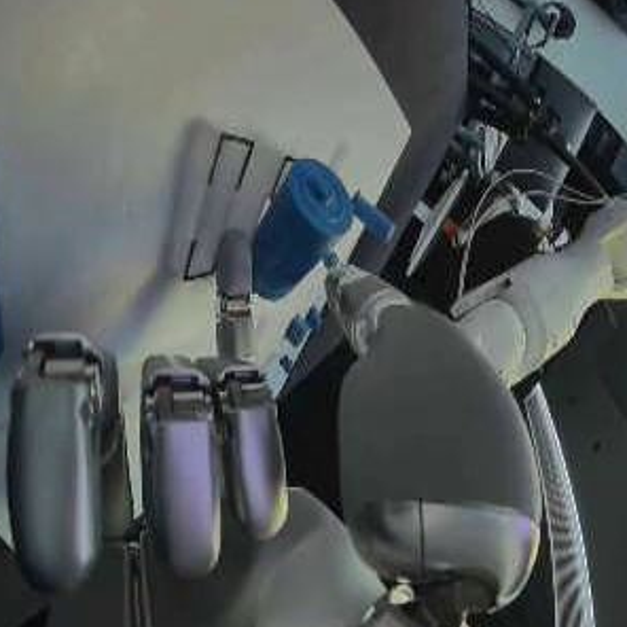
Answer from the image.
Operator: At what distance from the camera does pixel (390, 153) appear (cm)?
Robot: roughly 28.1 cm
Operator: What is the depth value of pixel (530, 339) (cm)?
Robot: roughly 31.1 cm
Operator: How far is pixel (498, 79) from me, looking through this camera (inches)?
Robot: roughly 18.5 in
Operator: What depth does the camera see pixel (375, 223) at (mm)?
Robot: roughly 234 mm
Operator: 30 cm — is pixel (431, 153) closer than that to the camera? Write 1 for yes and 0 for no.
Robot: 0
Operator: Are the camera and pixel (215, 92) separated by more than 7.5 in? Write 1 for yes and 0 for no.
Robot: 0
